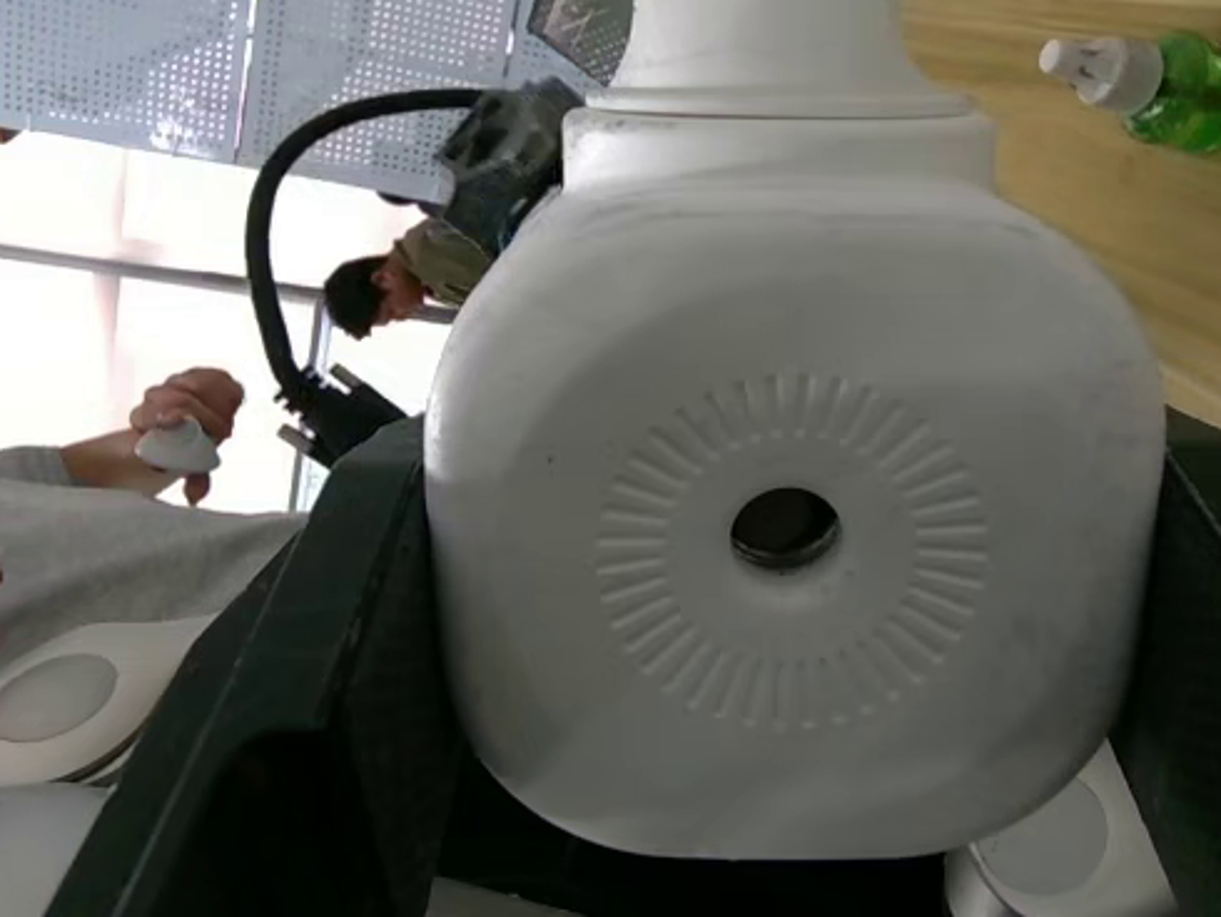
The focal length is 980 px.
Question: how long the white cap at (1115, 71) in real life
Answer: ~3.9 centimeters

Question: Please check if the white cap at (1115, 71)'s width goes beyond 1 centimeter.
Answer: Yes

